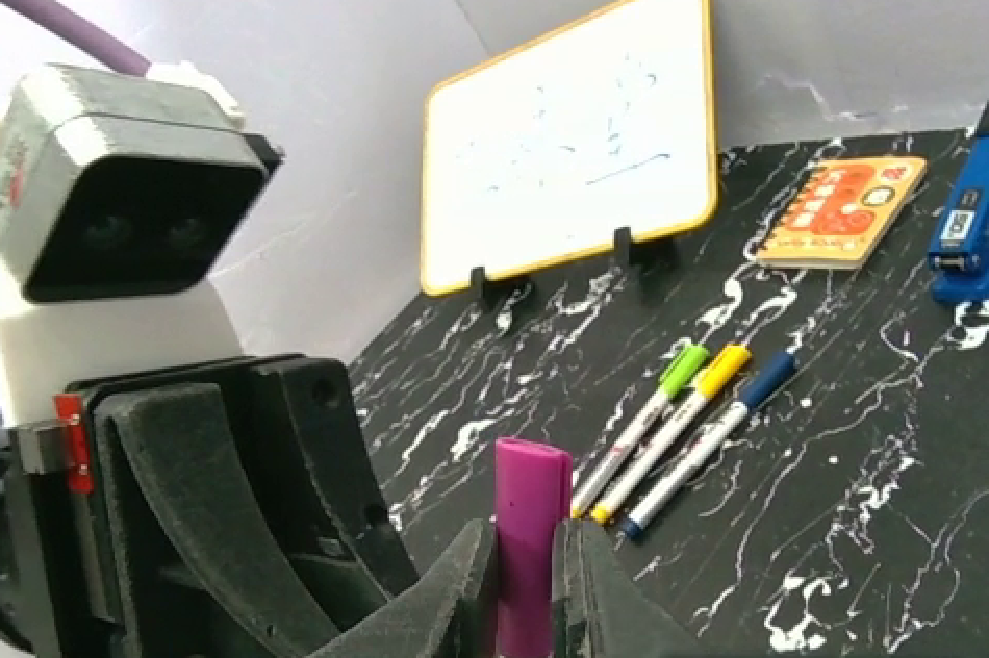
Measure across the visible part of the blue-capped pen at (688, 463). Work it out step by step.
Physical size ≈ 14.0 cm
Opposite edges: (624, 530), (792, 356)
Size in pixels = sqrt((792 - 624)^2 + (530 - 356)^2) = 242 px
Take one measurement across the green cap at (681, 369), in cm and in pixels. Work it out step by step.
Physical size ≈ 3.7 cm
Opposite edges: (664, 390), (700, 347)
Size in pixels = sqrt((700 - 664)^2 + (390 - 347)^2) = 56 px
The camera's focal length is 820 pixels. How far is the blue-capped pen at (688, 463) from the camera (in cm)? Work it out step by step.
Distance = focal length * physical size / size in pixels = 820 * 14.0 / 242 = 47.4 cm
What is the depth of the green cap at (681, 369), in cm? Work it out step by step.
Distance = focal length * physical size / size in pixels = 820 * 3.7 / 56 = 54.2 cm
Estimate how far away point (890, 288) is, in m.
0.483
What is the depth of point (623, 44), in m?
0.659
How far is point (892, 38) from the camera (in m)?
0.568
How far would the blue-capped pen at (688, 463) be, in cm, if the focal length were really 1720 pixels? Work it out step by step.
Distance = focal length * physical size / size in pixels = 1720 * 14.0 / 242 = 99.5 cm
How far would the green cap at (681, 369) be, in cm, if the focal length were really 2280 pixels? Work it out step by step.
Distance = focal length * physical size / size in pixels = 2280 * 3.7 / 56 = 150.6 cm
